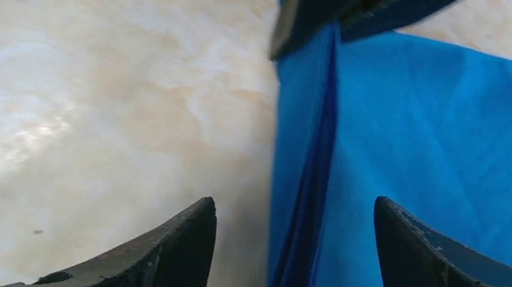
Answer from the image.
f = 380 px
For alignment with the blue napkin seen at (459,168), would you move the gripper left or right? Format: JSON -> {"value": "right"}
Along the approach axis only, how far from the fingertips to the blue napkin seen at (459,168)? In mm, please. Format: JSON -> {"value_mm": 43}
